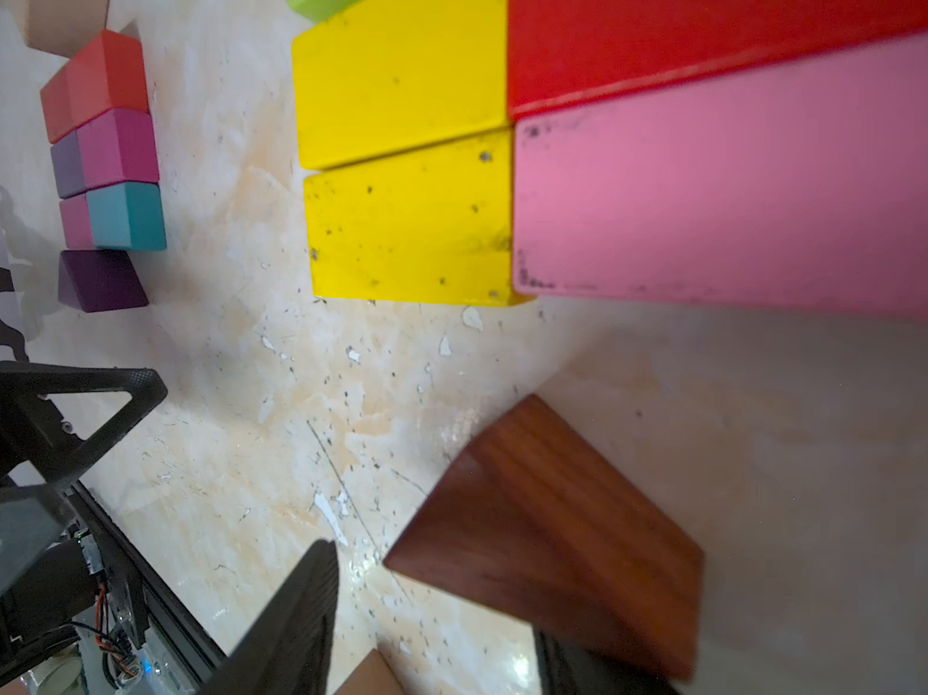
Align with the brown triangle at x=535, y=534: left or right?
Right, that's it.
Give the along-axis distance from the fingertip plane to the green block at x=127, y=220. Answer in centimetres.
Close to 12.6 cm.
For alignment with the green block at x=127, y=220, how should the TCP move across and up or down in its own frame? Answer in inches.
Move 5.7 in to the left and 1.9 in up.
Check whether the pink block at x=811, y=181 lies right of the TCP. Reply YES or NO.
YES
